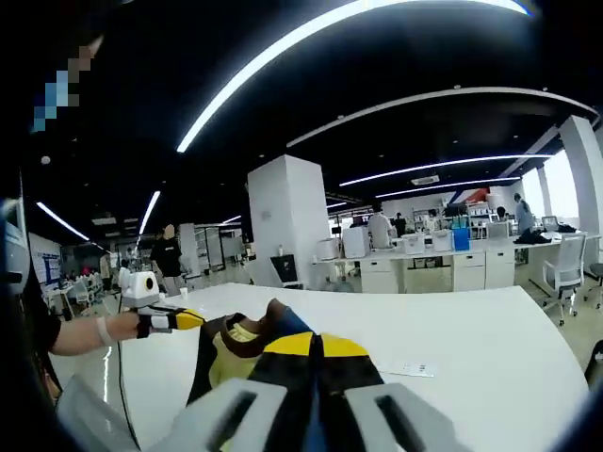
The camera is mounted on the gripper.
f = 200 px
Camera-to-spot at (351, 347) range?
0.09 metres
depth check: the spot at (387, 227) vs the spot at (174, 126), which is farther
The spot at (387, 227)
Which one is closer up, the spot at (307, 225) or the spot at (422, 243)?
The spot at (422, 243)
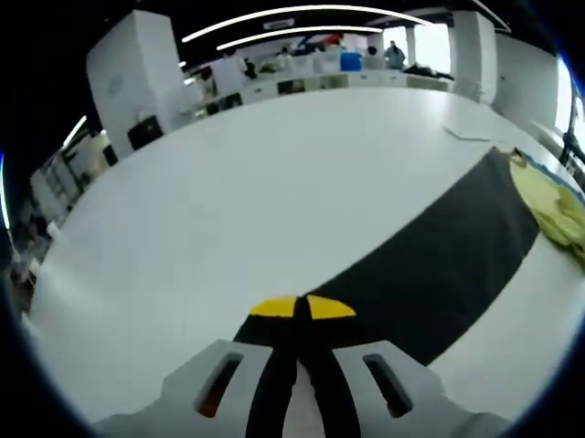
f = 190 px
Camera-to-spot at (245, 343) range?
0.06 metres
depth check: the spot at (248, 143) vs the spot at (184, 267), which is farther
The spot at (248, 143)
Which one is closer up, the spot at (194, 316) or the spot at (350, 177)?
The spot at (194, 316)
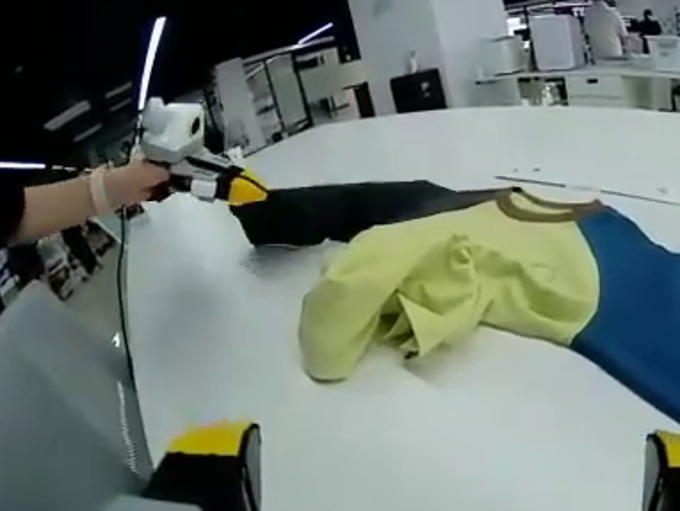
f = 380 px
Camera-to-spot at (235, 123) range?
5.79 metres
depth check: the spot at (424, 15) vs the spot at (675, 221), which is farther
The spot at (424, 15)
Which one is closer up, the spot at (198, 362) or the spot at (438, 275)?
The spot at (438, 275)
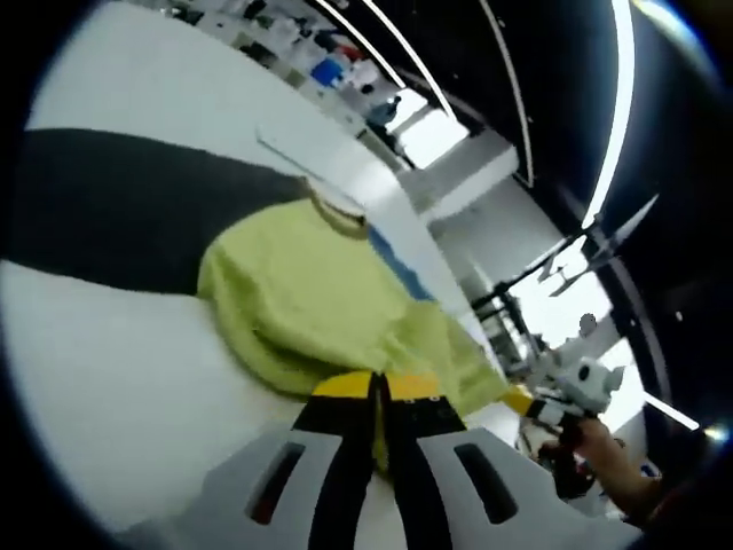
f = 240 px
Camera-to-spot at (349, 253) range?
0.29 metres
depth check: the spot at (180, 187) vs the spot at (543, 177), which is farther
The spot at (543, 177)
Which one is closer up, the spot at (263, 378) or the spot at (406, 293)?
The spot at (263, 378)
